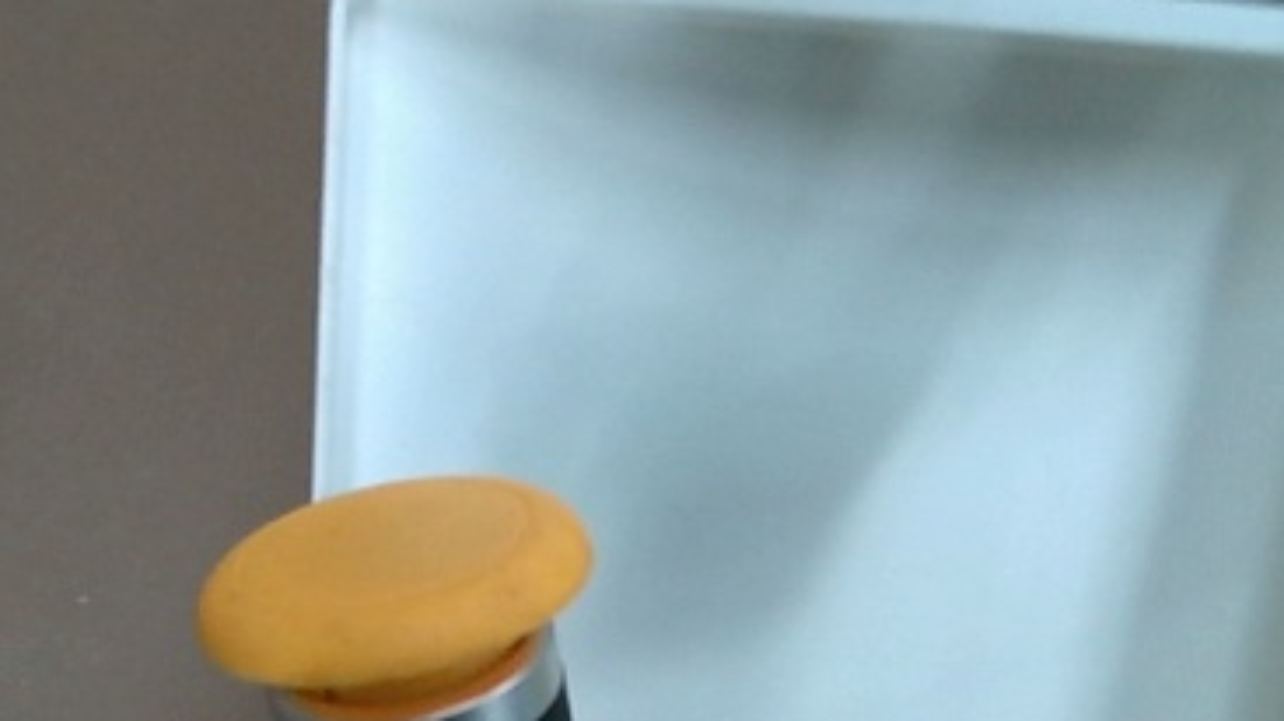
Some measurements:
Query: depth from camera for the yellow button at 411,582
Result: 13.8 cm.
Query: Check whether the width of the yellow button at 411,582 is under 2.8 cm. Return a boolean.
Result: False
